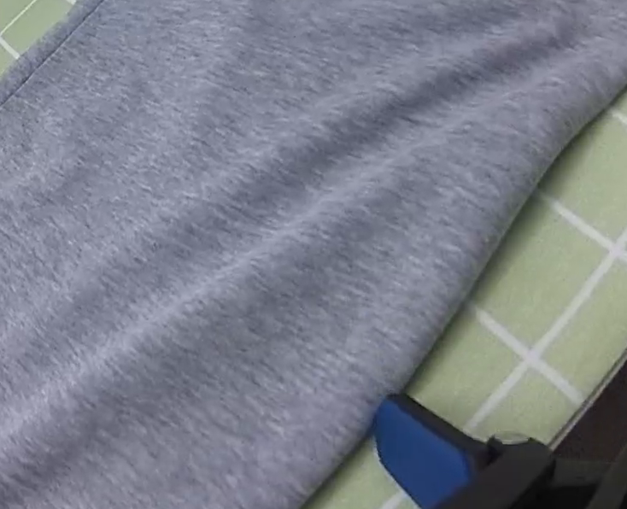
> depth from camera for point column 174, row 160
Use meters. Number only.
0.21
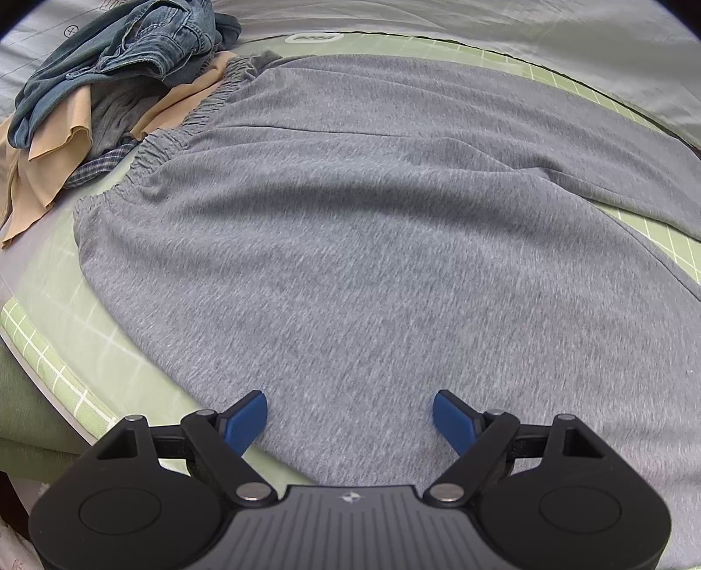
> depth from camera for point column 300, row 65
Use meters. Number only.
0.29
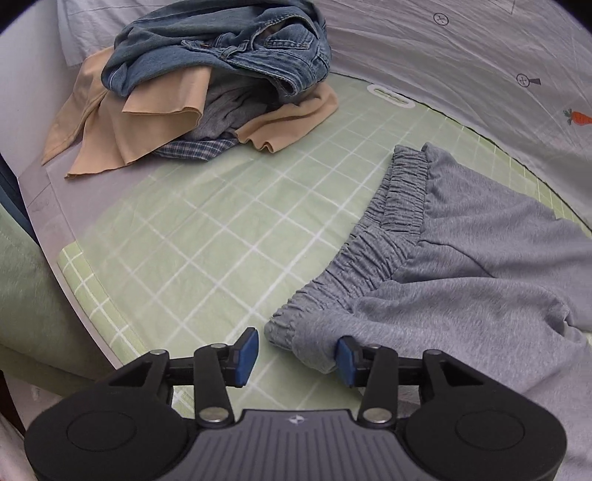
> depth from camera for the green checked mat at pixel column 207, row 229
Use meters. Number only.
0.26
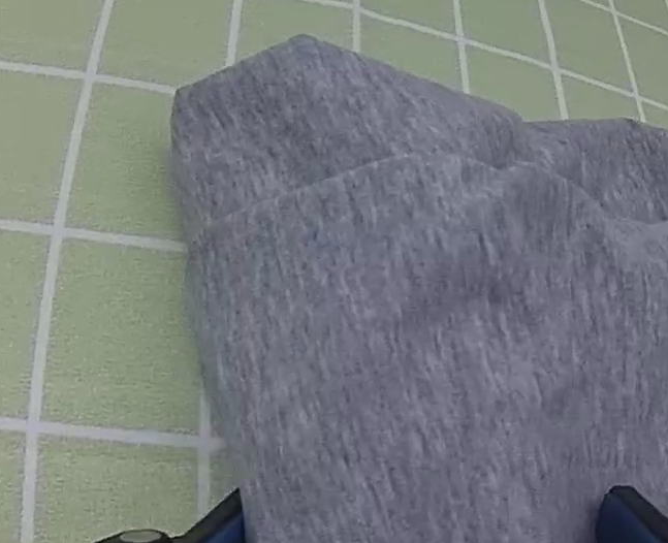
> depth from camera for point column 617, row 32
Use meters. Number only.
0.29
